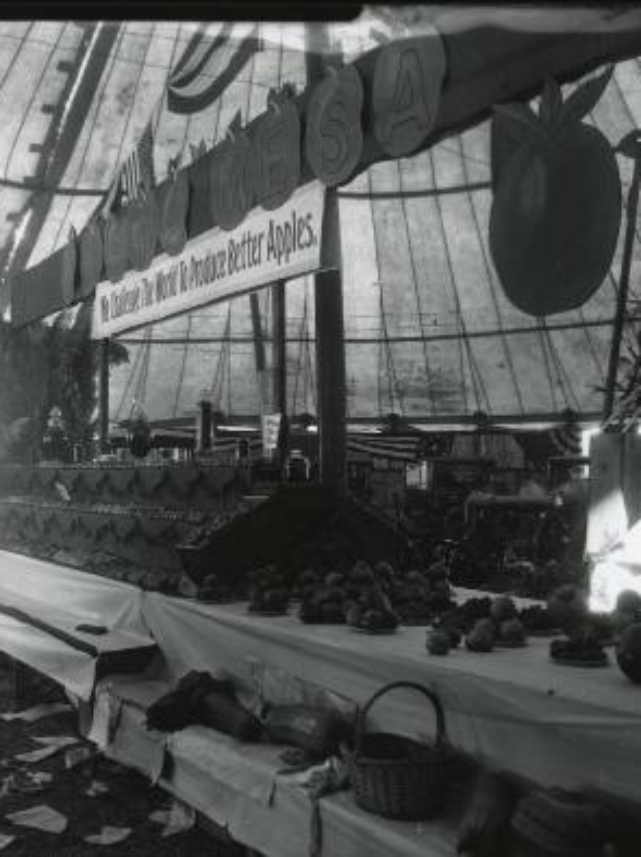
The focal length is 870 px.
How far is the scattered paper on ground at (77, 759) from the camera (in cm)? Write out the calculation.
Edges: (63, 761), (95, 752)
Actual size ≈ 14.8 cm
Apparent size = sqrt((95 - 63)^2 + (761 - 752)^2) = 33 px
Depth = focal length * actual size / apparent size = 870 * 14.8 / 33 = 390.2 cm
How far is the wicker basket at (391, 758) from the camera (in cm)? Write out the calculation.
Edges: (398, 679), (398, 821)
Actual size ≈ 35.3 cm
Apparent size = 821 - 679 = 142 px
Depth = focal length * actual size / apparent size = 870 * 35.3 / 142 = 216.3 cm
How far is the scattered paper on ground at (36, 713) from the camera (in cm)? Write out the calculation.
Edges: (4, 721), (70, 705)
Actual size ≈ 36.4 cm
Apparent size = sqrt((70 - 4)^2 + (721 - 705)^2) = 68 px
Depth = focal length * actual size / apparent size = 870 * 36.4 / 68 = 465.7 cm
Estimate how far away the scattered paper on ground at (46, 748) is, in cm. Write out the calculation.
Edges: (18, 762), (71, 736)
Actual size ≈ 27.9 cm
Apparent size = sqrt((71 - 18)^2 + (762 - 736)^2) = 59 px
Depth = focal length * actual size / apparent size = 870 * 27.9 / 59 = 411.4 cm
